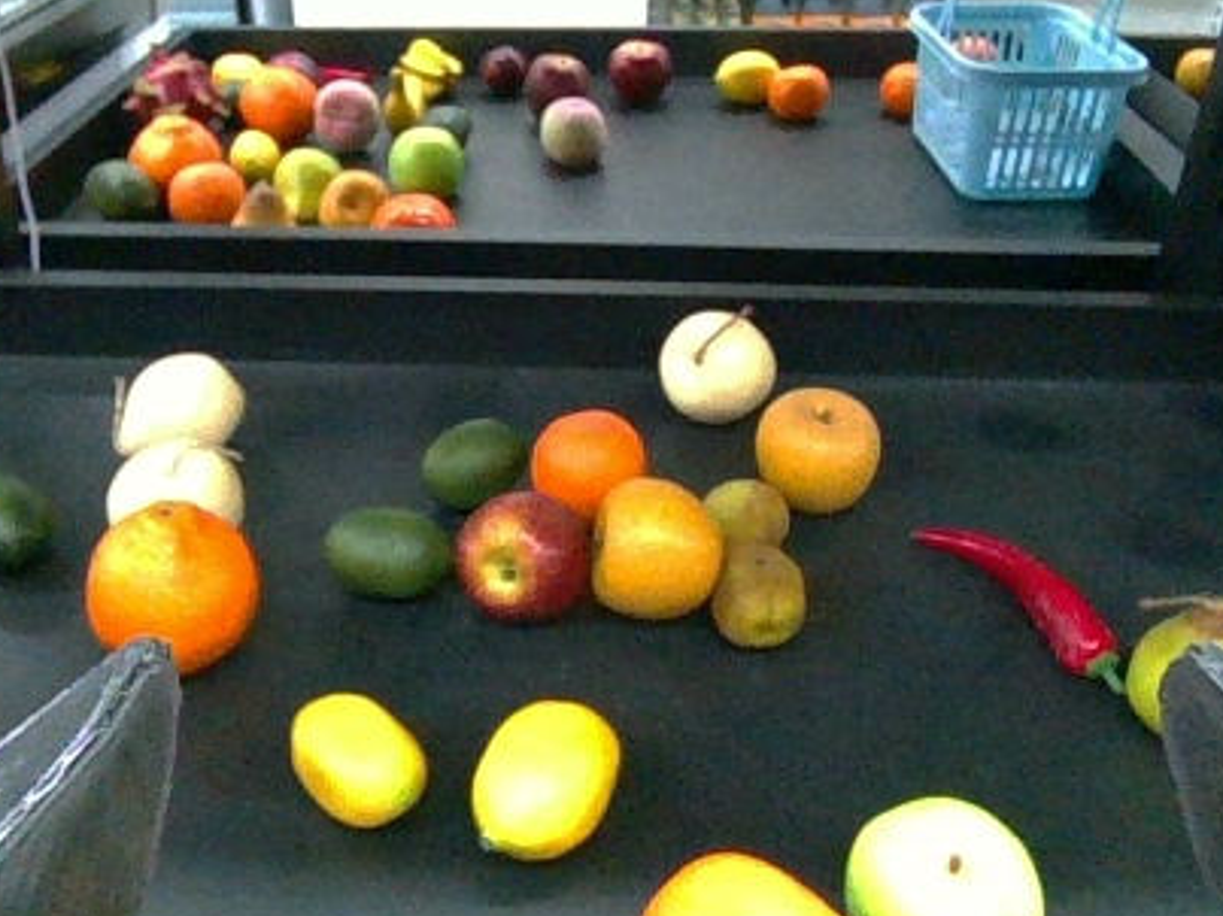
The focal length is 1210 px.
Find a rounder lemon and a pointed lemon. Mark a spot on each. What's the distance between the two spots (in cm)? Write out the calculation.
Rounder lemon: at (356, 753), depth ≈ 60.0 cm
Pointed lemon: at (547, 781), depth ≈ 57.8 cm
Offset in the image plane ≈ 9.5 cm
Depth offset = 60.0 - 57.8 = 2.2 cm
Distance = √(offset in the image plane² + depth offset²) = √(9.5² + 2.2²) = 9.8 cm
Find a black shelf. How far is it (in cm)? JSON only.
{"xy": [1018, 447], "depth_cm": 90.3}
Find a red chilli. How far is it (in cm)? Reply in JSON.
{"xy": [1024, 592], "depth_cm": 74.5}
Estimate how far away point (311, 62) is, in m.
1.691
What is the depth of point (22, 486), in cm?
78.1
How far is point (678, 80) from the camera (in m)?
1.742
